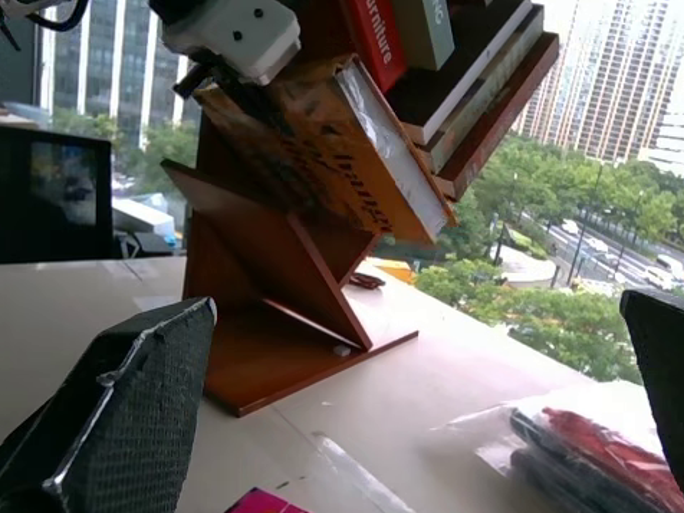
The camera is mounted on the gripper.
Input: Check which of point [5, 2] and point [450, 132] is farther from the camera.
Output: point [450, 132]
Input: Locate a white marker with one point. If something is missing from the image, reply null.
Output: null
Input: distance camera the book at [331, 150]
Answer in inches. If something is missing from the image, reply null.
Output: 17.0
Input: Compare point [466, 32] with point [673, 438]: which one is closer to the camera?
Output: point [673, 438]
